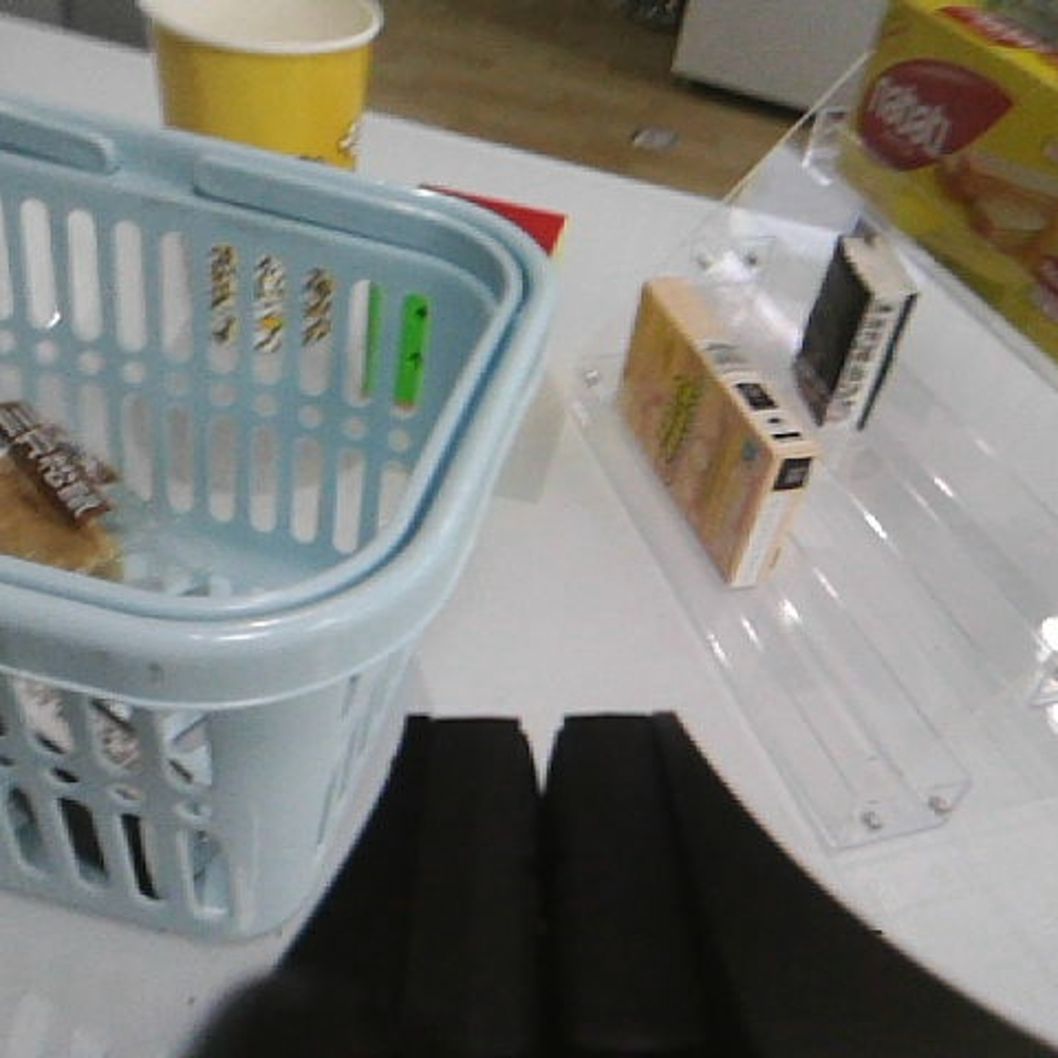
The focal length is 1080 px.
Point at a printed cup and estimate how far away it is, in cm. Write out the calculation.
Position in the image: (252, 71)
Opposite edges: (159, 84), (364, 84)
Apparent span = 364 - 159 = 205 px
True span: about 10.0 cm
Depth = focal length * true span / apparent span = 1080 * 10.0 / 205 = 52.7 cm
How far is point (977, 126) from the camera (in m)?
0.467
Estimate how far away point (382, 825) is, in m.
0.094
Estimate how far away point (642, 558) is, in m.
0.548
